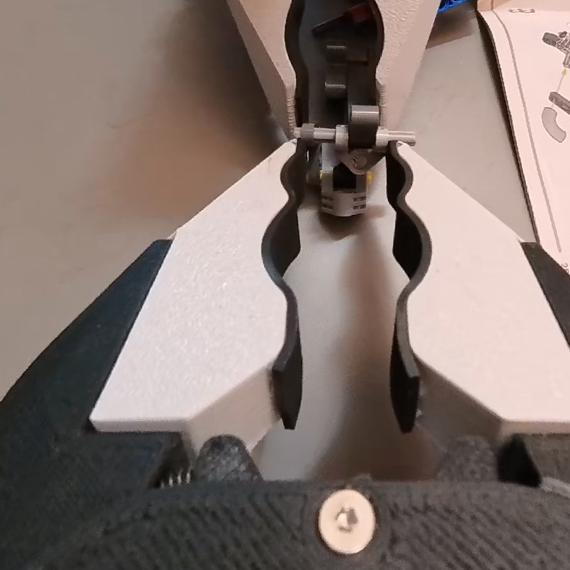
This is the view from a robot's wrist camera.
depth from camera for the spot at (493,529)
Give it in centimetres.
5.3 centimetres.
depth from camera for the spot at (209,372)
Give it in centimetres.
7.5 centimetres.
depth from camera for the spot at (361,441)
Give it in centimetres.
15.5 centimetres.
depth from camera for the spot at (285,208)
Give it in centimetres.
10.1 centimetres.
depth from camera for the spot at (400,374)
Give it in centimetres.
7.7 centimetres.
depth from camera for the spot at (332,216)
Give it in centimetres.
17.3 centimetres.
